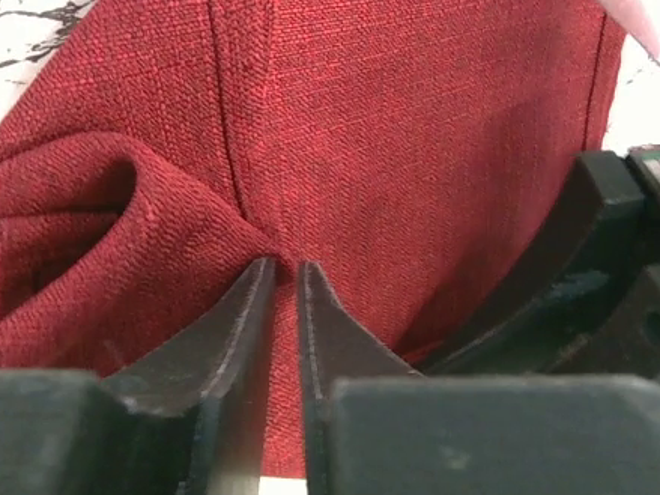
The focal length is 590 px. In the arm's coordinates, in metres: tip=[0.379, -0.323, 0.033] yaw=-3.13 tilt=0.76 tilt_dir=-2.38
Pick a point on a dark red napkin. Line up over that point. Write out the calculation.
Dark red napkin: pixel (346, 68)
Spot straight below the gripper: (269, 262)
Gap right in the picture ≈ 0.028 m
Gap up in the picture ≈ 0.048 m
Picture right, in the arm's axes = (cos(yaw), sin(yaw)) = (cos(-3.13), sin(-3.13)) = (-1.000, -0.012)
Picture up, in the arm's axes = (-sin(yaw), cos(yaw)) = (0.012, -1.000)
Move = gap right × picture right + gap up × picture up = 0.028 × (-1.000, -0.012) + 0.048 × (0.012, -1.000) = (-0.027, -0.048) m
New position = tip + move = (0.379, -0.323) + (-0.027, -0.048) = (0.352, -0.371) m
Distance to move = √((-0.027)² + (-0.048)²) = 0.055 m
Lined up before the move (within 0.02 m)? 0.055 ≥ 0.02, so no
